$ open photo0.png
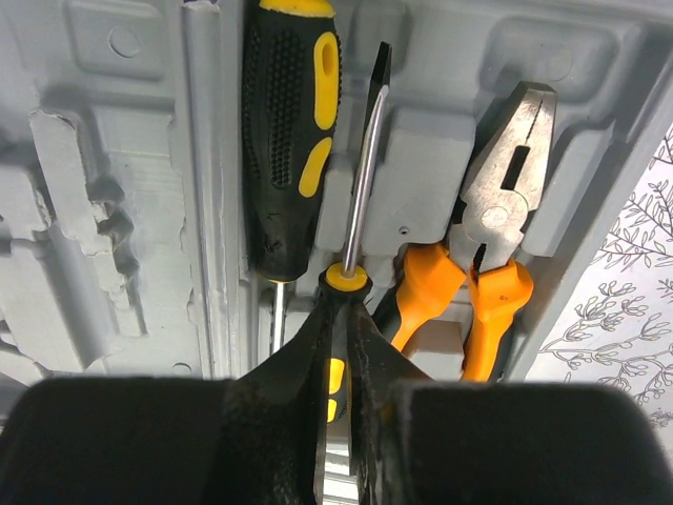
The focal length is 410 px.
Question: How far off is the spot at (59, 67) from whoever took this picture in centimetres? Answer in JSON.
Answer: {"estimate_cm": 11.2}

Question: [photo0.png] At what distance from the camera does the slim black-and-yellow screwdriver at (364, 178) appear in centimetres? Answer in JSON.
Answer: {"estimate_cm": 11.4}

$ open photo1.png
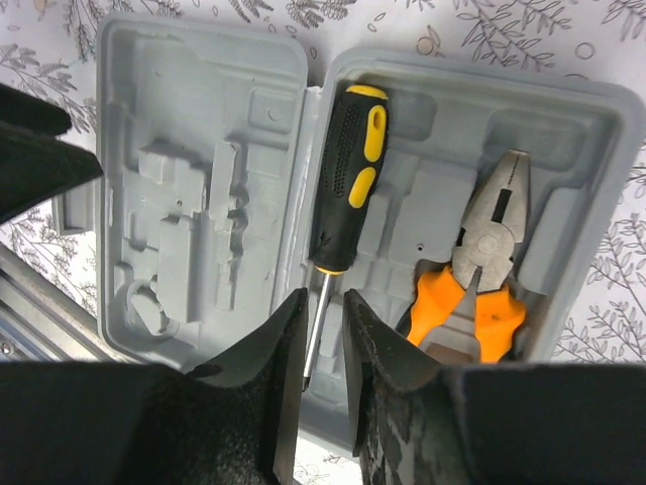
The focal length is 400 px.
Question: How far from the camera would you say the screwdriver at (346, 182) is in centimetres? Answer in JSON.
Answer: {"estimate_cm": 17.3}

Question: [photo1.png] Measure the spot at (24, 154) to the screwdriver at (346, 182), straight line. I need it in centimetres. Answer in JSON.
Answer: {"estimate_cm": 13.2}

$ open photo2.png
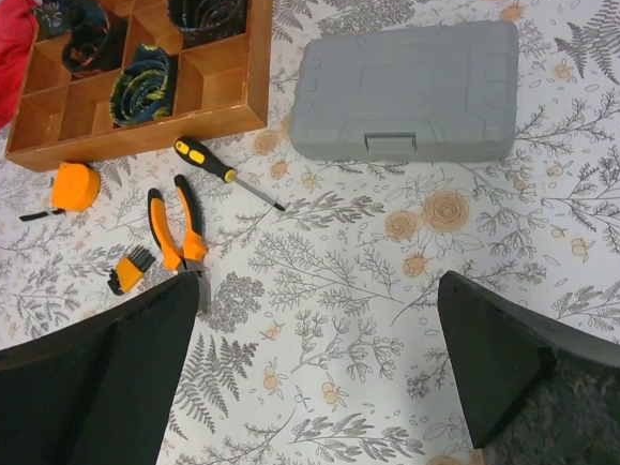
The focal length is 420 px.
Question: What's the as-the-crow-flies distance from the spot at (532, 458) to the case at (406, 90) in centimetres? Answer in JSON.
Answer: {"estimate_cm": 32.6}

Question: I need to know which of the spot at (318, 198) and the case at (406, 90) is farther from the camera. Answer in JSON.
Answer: {"estimate": "spot at (318, 198)"}

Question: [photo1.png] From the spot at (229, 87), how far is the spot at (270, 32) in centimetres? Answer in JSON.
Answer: {"estimate_cm": 3.5}

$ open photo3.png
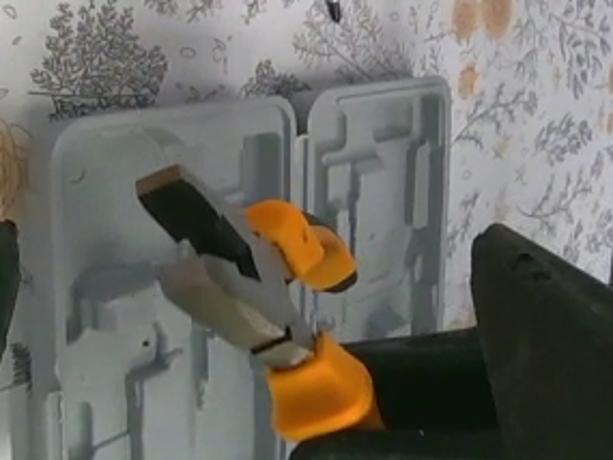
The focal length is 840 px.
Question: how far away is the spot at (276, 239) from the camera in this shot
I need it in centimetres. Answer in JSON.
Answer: {"estimate_cm": 19.0}

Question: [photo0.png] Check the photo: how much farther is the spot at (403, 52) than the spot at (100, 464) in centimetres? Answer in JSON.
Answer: {"estimate_cm": 7.9}

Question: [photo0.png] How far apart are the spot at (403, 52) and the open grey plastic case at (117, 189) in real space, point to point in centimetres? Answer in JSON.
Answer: {"estimate_cm": 9.7}

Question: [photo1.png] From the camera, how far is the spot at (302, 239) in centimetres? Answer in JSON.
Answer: {"estimate_cm": 19.0}

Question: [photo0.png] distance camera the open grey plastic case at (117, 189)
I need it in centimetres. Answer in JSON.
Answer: {"estimate_cm": 13.2}

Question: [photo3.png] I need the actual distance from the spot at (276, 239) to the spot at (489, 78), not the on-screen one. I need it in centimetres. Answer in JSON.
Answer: {"estimate_cm": 36.6}

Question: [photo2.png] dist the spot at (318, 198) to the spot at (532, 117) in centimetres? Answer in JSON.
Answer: {"estimate_cm": 20.7}

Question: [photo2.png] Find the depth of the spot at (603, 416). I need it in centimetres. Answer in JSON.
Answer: {"estimate_cm": 6.2}

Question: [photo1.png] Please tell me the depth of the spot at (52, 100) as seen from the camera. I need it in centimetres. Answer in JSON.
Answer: {"estimate_cm": 25.4}

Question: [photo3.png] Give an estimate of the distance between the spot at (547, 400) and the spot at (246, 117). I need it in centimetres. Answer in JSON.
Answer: {"estimate_cm": 22.6}

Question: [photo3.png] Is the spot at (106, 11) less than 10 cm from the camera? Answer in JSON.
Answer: {"estimate": false}

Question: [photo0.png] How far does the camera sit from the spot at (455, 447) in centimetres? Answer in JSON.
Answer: {"estimate_cm": 3.0}

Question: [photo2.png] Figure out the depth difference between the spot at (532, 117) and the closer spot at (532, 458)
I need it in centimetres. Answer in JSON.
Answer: {"estimate_cm": 28.2}

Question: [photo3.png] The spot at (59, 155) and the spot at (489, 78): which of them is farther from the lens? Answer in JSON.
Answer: {"estimate": "spot at (489, 78)"}

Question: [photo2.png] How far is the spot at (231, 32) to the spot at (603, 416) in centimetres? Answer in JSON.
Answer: {"estimate_cm": 47.3}

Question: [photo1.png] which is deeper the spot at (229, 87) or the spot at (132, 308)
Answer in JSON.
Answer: {"estimate": "spot at (132, 308)"}

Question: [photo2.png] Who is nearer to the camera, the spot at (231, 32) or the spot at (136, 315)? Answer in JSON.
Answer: {"estimate": "spot at (136, 315)"}

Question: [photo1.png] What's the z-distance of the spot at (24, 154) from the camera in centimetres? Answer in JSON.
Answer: {"estimate_cm": 15.8}

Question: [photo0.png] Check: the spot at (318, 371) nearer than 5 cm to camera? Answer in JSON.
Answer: {"estimate": false}

